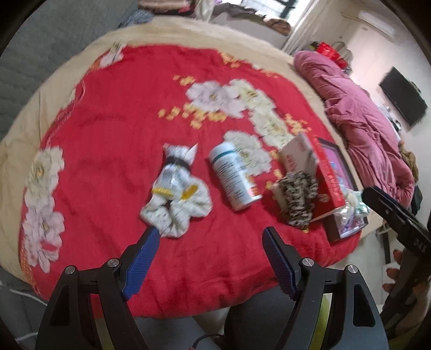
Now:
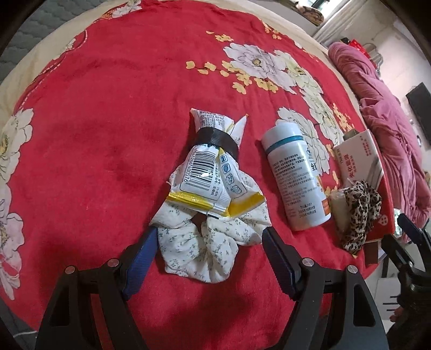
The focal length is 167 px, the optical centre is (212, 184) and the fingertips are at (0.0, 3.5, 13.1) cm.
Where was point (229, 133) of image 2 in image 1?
[184, 157]
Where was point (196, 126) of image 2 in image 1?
[165, 156]
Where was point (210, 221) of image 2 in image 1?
[173, 203]
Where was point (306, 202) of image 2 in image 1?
[237, 190]
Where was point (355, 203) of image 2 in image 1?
[284, 188]
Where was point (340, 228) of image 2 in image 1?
[282, 209]
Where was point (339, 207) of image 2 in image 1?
[278, 194]
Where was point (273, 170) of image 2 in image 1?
[216, 173]
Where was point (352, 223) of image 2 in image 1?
[287, 202]
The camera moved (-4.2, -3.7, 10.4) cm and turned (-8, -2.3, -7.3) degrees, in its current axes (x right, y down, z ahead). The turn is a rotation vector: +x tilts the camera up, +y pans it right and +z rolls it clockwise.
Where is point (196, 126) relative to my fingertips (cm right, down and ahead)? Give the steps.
In image 1: (165, 156)
Lens distortion: too large to triangulate
Depth ≈ 14.1 cm
Right of the camera ≈ -1.4 cm
Down from the camera ≈ -5.1 cm
From the fingertips = (right, down, depth) - fingertips = (-1.4, -5.1, 14.1) - (0.0, 3.5, 13.1) = (-1.4, -8.6, 1.0) cm
Between the fingers? no
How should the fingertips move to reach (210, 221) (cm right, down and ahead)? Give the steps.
In image 1: (173, 203)
Lens distortion: small
Without the rotation = (173, 203) rotated by (8, 2.3, 7.3) degrees = (180, 175)
Parallax in y = 175 - 221 = -46 px
Pixels from centre = 175 - 184 = -9 px
Depth = (focal length · move down - pixels from centre · move ahead) / parallax = (167 · (-3.7) - (-9) · 10.4) / (-46) = (-617.9 - (-93.6)) / (-46) = -524.3 / (-46) = 11.4 cm
Right of the camera = (x - centre x) · depth / focal length = (210 - 212) · 11.4 / 167 = -0.1 cm
Down from the camera = (y - centre y) · depth / focal length = (221 - 184) · 11.4 / 167 = 2.5 cm
From the fingertips = (right, down, depth) - fingertips = (-0.1, 2.5, 11.4) - (0.0, 3.5, 13.1) = (-0.1, -1.0, -1.7) cm
Between the fingers? maybe
